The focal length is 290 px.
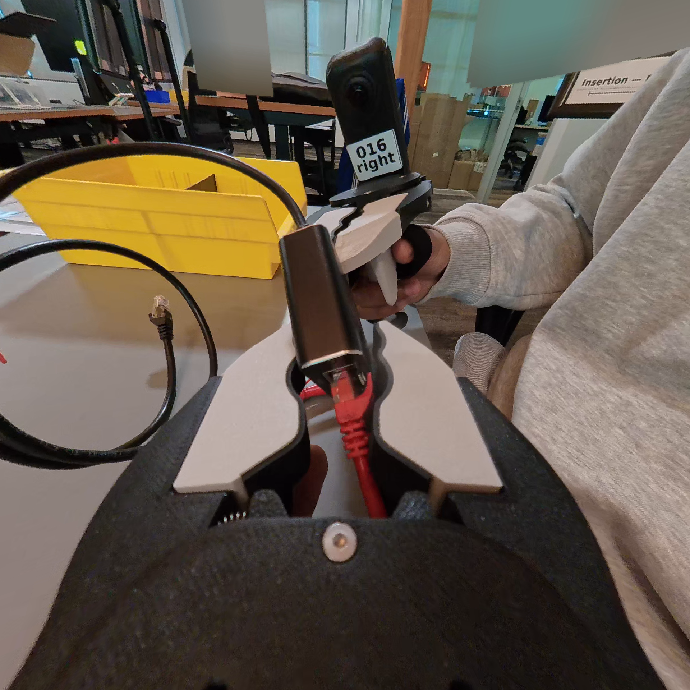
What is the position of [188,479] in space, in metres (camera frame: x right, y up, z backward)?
(-0.035, -0.030, -0.064)

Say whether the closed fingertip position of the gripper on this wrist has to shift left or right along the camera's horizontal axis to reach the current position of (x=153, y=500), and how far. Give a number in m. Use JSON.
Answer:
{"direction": "left", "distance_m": 0.038}

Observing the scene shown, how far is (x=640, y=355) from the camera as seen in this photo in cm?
19.5

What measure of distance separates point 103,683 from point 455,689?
0.152 ft

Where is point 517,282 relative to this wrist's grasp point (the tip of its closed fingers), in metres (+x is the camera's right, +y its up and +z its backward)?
(0.193, 0.060, -0.177)

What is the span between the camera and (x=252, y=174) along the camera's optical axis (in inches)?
5.65

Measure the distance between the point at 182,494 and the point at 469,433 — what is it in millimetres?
68

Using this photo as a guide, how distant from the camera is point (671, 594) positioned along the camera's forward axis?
0.468ft

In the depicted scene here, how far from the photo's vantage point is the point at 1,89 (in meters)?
1.71

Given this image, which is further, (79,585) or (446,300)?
(446,300)

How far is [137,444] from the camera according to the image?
191 millimetres

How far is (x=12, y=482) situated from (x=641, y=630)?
0.36 metres

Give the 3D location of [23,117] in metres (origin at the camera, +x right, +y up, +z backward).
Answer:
(-1.775, 1.253, -1.596)

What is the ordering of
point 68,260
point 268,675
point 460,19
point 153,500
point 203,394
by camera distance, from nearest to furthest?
1. point 268,675
2. point 153,500
3. point 203,394
4. point 68,260
5. point 460,19

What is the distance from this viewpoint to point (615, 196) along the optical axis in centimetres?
24.5

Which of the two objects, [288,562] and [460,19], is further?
[460,19]

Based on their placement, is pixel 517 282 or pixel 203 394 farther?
pixel 517 282

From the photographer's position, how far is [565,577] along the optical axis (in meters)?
0.05

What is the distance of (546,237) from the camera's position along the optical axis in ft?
1.03

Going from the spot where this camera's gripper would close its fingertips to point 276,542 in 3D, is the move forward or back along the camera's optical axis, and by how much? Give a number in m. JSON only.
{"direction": "back", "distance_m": 0.094}

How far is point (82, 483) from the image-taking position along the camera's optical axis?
0.17 m

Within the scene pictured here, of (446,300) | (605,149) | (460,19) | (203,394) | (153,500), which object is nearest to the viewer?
(153,500)

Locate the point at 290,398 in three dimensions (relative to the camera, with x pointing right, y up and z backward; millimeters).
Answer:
(-16, -16, -85)

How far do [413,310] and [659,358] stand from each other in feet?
0.68

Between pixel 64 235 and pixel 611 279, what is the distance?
551mm

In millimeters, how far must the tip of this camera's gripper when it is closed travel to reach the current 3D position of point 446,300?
1838

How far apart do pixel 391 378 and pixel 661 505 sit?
185 millimetres
